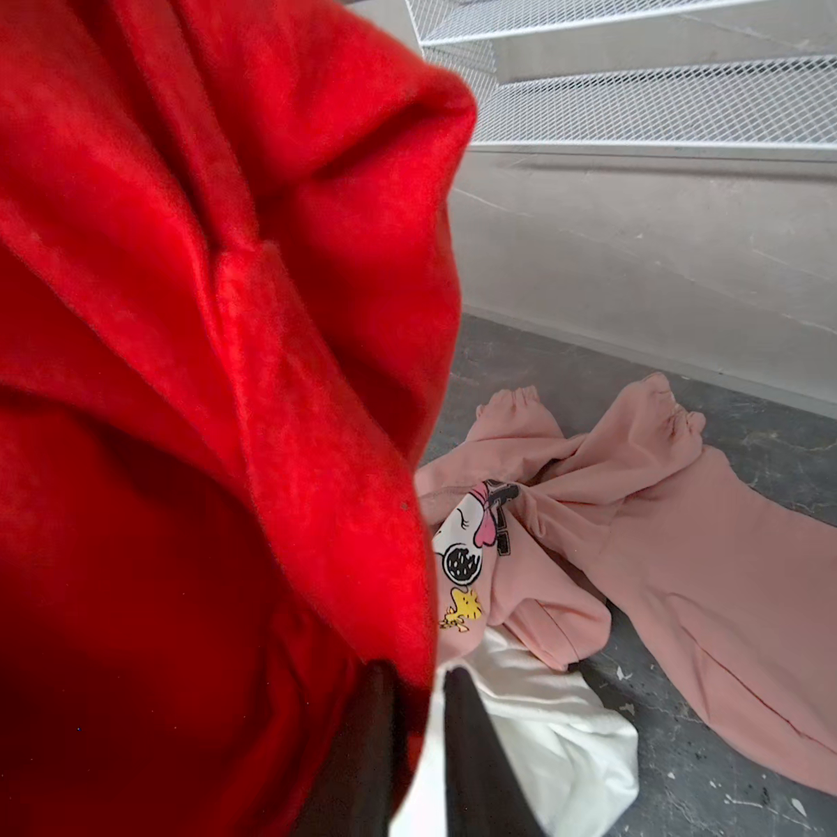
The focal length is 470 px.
One statement says the white cloth @ (x=558, y=732) is right of the image centre; another says it is left. Which should be rejected, the second or the first?
The second.

On a centred gripper, which side is a bumper pad against the pink sweatshirt @ (x=788, y=616) least needed, right or left?
Left.

